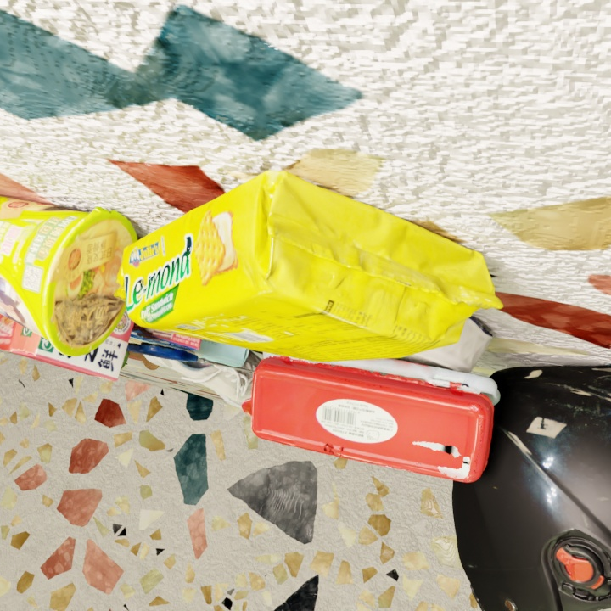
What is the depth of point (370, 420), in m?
0.628
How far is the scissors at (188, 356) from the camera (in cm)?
88.6
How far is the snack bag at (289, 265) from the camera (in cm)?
51.5
